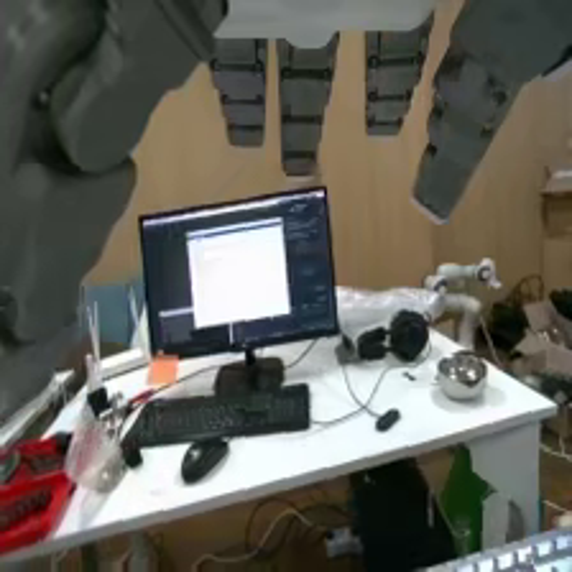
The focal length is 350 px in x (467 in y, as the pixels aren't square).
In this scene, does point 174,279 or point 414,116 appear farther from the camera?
point 414,116

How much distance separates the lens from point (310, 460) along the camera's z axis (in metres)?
0.696

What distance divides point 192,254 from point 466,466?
1075 millimetres

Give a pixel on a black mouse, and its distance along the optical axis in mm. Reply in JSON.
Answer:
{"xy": [205, 460], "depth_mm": 699}

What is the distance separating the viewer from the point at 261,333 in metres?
1.009

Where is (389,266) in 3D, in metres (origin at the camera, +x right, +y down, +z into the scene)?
(0.767, -0.104, 2.697)

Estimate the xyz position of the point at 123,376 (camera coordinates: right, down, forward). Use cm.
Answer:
(-56.2, 23.4, 118.0)

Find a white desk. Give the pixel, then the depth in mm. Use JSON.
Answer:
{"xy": [351, 440], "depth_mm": 731}

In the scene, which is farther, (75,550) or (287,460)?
(75,550)

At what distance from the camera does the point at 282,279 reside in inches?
39.80

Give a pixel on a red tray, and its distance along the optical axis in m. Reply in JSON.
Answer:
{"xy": [39, 504], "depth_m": 0.640}

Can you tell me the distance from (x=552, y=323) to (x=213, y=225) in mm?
2479

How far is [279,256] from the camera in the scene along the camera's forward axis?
1.011 m

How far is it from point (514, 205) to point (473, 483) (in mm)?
2422

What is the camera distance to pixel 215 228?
1.008 meters

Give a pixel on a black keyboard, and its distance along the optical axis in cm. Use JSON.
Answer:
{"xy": [223, 414], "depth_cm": 85.7}

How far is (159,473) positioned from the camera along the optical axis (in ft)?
2.366

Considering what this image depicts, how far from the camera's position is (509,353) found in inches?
104.99

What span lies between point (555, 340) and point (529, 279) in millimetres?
828

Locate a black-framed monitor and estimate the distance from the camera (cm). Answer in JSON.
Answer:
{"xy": [243, 274], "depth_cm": 101.0}

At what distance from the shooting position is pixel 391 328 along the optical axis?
1.037 metres
